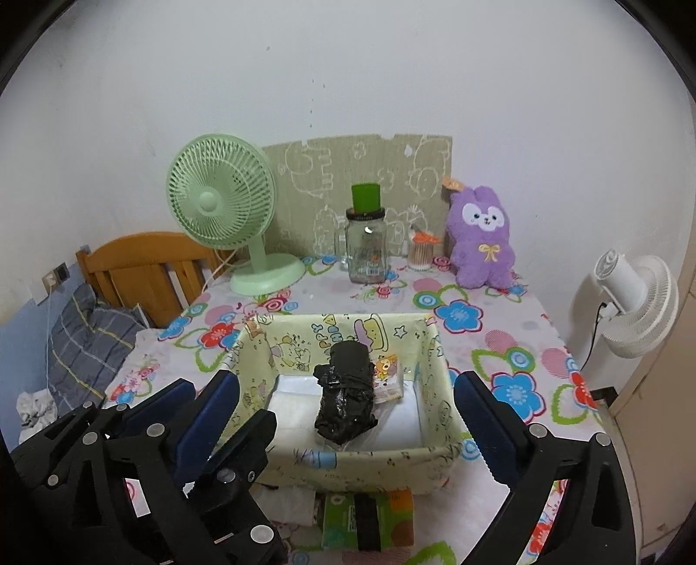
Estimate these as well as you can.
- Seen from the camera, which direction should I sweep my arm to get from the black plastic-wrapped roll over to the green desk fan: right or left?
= left
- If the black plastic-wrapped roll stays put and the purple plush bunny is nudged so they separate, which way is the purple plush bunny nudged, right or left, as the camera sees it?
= right
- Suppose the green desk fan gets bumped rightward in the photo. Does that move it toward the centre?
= yes
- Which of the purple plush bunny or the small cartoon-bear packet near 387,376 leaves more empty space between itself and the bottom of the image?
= the purple plush bunny
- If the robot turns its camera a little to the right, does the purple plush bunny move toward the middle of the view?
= yes
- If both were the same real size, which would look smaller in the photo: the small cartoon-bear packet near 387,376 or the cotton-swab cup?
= the cotton-swab cup
